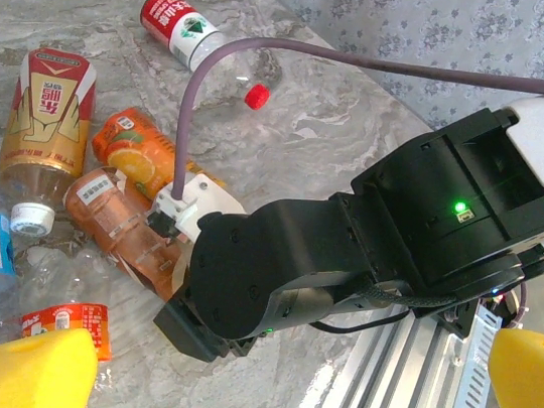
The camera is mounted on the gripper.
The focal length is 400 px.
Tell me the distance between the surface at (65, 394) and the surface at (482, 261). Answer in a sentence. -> I'd say 17.0cm.
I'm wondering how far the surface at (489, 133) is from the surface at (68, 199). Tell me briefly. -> Approximately 30.6cm.
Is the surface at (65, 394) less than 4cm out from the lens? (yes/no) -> No.
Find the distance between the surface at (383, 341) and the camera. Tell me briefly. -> Depth: 43.8cm.
